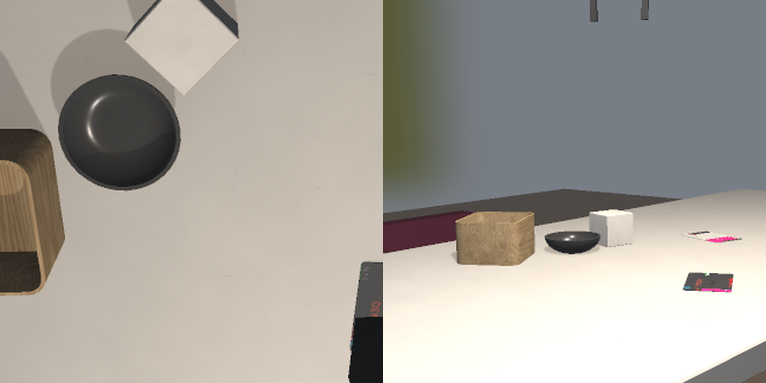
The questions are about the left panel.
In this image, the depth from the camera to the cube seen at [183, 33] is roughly 37.4 centimeters.
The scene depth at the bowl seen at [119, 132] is 44.9 centimeters.
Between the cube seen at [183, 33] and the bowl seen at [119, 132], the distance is 10.2 centimeters.
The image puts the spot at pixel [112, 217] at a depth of 48.3 centimeters.
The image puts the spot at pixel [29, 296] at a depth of 51.8 centimeters.
